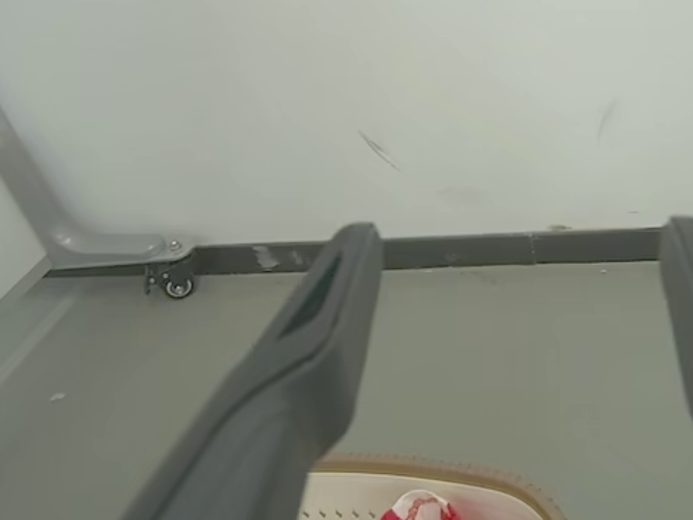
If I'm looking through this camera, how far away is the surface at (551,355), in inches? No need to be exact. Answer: 29 in
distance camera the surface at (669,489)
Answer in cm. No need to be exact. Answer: 58 cm
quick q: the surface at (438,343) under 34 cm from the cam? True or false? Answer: false
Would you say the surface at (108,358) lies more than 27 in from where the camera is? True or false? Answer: true
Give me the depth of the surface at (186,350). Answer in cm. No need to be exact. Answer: 94 cm
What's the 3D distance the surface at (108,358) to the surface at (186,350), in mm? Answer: 109 mm
